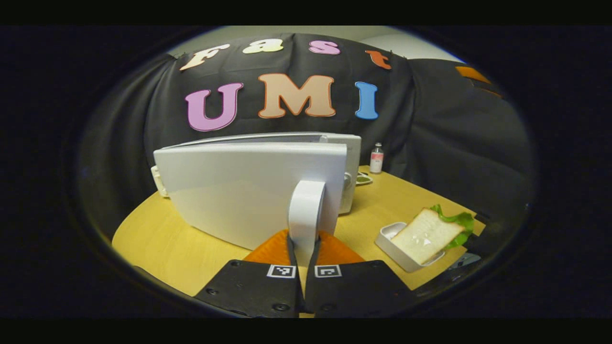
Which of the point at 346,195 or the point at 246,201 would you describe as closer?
the point at 246,201

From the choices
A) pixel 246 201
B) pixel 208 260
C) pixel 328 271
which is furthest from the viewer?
pixel 208 260

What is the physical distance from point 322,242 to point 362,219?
279 mm

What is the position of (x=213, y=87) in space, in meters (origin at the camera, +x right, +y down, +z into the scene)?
(-0.447, -0.477, 0.516)

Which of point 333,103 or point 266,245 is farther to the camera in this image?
point 333,103

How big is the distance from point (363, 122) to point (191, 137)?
0.89 metres

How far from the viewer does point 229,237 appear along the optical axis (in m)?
0.22

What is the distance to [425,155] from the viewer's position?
648 mm

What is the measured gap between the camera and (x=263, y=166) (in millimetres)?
131

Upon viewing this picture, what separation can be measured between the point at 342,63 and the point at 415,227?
838mm

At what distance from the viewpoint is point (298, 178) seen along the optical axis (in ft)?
0.43

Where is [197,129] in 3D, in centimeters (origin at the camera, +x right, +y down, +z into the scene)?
(-53.4, -25.4, 58.4)

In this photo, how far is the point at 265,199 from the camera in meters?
0.15

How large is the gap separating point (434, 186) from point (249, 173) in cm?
101.8

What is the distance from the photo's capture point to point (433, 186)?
698 mm

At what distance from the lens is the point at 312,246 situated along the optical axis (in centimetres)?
11.8

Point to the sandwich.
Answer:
(430, 231)

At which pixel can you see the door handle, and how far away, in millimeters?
(306,210), 109 millimeters

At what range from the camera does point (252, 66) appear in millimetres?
531
